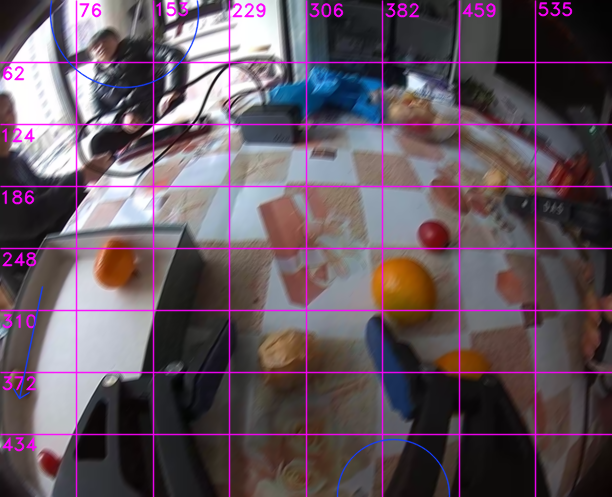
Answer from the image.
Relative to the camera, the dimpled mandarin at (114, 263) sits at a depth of 5 inches.
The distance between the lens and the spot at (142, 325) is 5 inches.
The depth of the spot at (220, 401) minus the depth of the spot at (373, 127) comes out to -7 inches.
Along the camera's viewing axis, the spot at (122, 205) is 8 inches out.
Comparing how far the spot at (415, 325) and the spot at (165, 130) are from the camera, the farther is the spot at (165, 130).
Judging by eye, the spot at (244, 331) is 5 inches from the camera.
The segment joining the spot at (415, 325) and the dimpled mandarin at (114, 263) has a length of 8 inches.
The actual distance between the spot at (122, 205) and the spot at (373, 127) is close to 13 inches.
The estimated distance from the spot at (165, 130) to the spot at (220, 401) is 16 inches.
